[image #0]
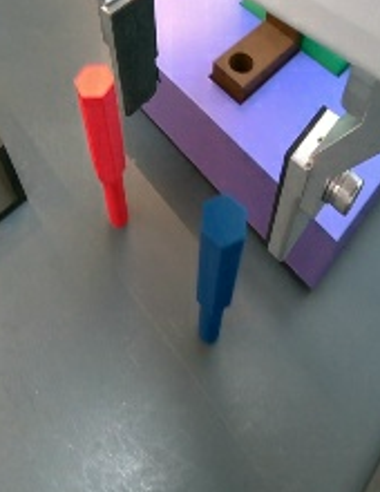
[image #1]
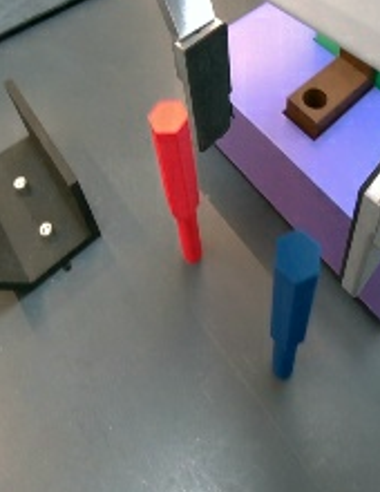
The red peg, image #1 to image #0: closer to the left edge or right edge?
left edge
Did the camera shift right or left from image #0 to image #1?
left
